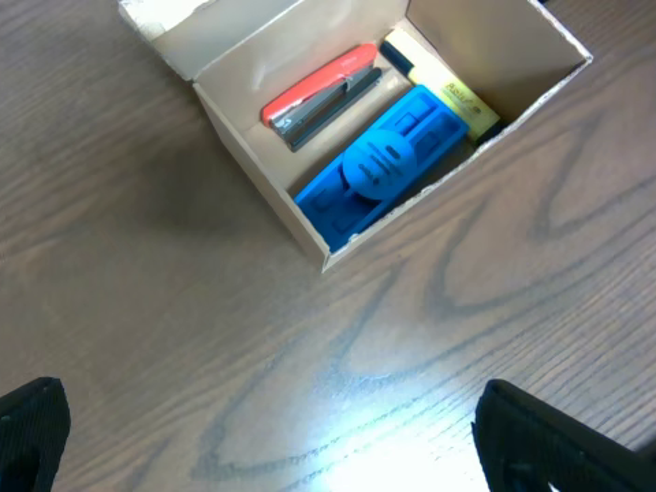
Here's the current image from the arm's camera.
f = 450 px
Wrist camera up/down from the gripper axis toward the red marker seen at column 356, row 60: up
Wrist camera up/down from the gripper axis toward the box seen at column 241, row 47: up
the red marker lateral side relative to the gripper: right
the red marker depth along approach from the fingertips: 303 mm
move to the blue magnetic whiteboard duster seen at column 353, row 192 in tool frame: 62 mm to the right; 34 mm down; 236 mm forward
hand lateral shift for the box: 15 mm to the left
